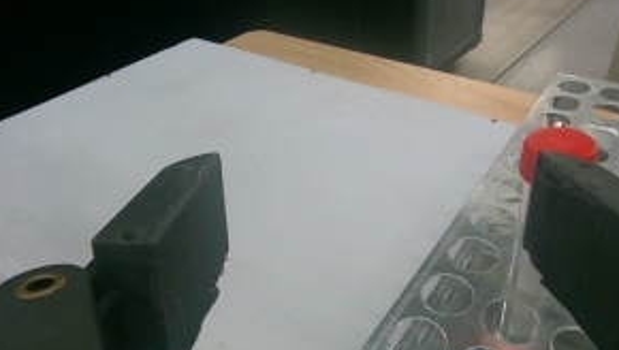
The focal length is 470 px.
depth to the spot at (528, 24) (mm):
2399
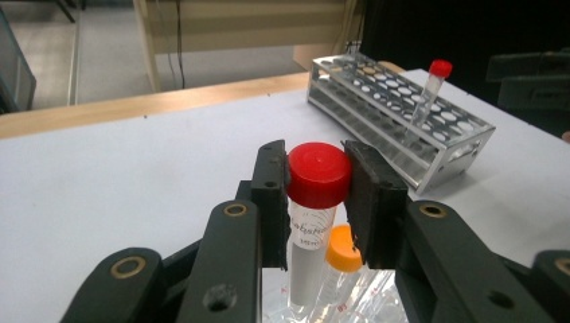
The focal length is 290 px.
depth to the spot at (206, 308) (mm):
45
